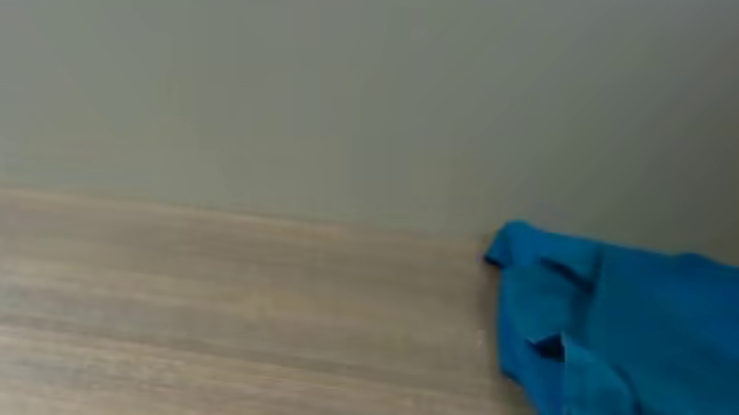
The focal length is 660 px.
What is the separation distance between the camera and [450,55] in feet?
1.868

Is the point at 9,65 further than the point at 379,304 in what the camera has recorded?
Yes

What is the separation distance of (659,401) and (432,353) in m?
0.140

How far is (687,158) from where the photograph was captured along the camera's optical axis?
60.5cm

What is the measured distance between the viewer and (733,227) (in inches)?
24.83

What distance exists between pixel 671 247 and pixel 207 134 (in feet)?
1.430

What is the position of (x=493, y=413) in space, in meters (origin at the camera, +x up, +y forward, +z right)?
(-0.125, 0.405, 0.073)

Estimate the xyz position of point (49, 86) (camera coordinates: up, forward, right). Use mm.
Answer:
(114, 579, -296)

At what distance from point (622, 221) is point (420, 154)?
193 mm

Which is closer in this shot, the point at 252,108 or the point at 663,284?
the point at 663,284

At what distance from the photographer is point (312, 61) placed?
57.1 centimetres

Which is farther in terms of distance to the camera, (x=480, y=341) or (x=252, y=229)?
(x=252, y=229)

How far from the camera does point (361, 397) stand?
0.400 meters

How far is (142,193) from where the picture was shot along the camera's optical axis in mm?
621

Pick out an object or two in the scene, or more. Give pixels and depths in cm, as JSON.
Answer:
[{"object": "plain wall", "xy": [282, 17], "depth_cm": 55.6}, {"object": "blue clothes", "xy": [705, 363], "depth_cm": 42.3}]

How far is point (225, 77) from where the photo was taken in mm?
577

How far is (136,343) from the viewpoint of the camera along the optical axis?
41.5 centimetres

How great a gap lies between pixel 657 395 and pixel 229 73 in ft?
1.336
